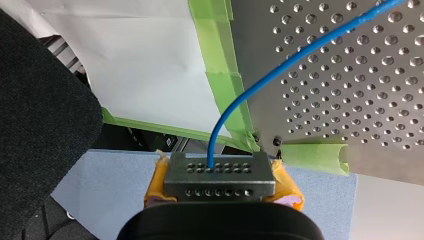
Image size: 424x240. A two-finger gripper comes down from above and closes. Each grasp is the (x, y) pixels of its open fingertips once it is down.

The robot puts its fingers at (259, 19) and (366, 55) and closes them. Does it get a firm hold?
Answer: No

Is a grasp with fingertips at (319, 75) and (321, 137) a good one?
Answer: No

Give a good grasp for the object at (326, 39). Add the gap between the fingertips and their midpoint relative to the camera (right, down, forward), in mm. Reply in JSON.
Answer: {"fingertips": [[315, 4], [324, 61]], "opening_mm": 27, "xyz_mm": [44, -38, 124]}

